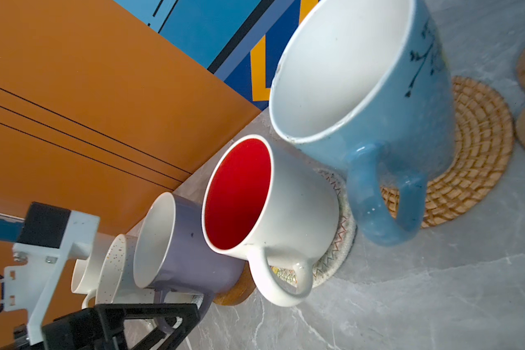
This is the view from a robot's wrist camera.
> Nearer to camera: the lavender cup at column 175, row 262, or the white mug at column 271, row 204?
white mug
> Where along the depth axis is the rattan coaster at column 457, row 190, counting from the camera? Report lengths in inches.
6.8
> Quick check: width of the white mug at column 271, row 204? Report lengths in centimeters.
7.7
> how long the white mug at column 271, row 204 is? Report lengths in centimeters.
10.8
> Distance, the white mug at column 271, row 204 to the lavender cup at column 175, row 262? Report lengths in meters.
0.114
